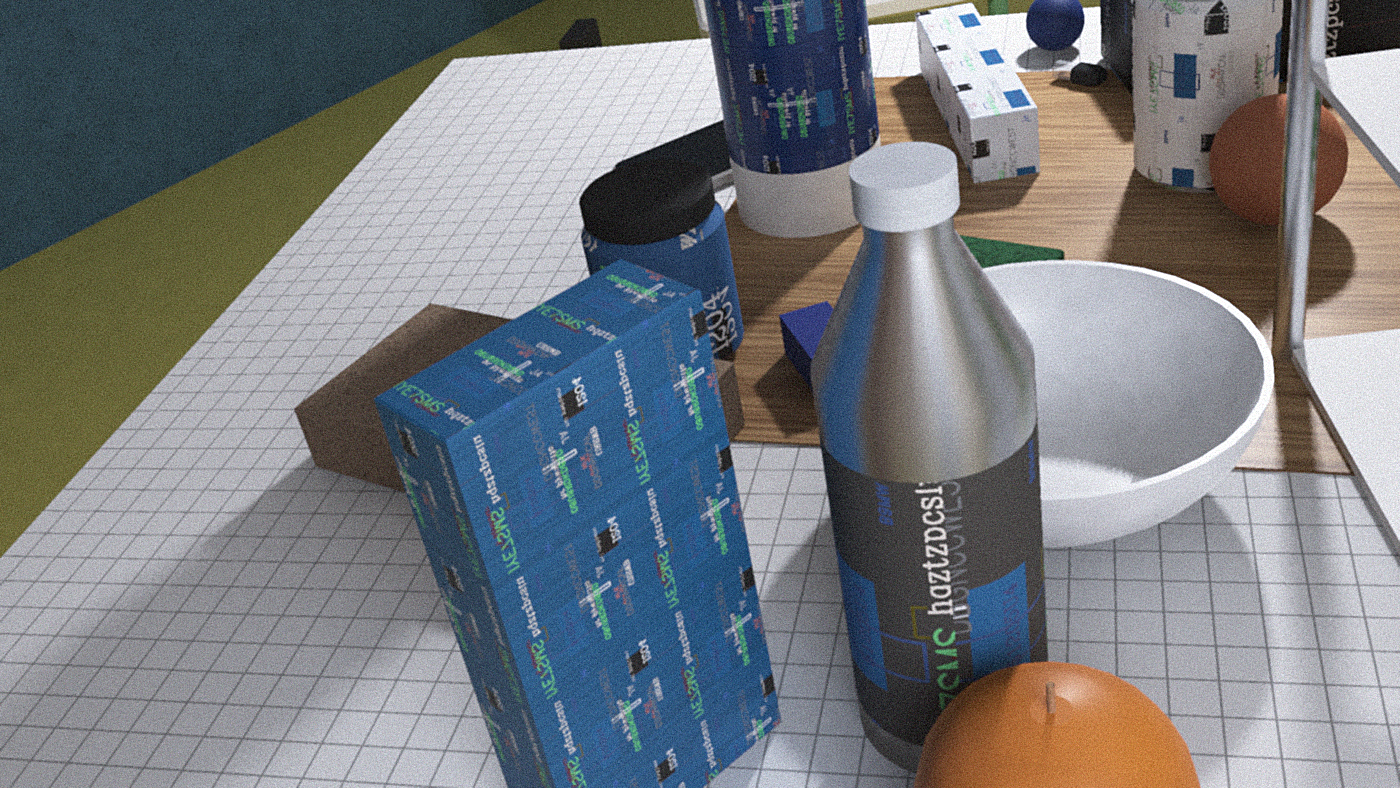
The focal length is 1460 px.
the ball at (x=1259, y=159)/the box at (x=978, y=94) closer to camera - the ball
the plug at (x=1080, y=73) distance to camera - 94 cm
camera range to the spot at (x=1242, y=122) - 73 cm
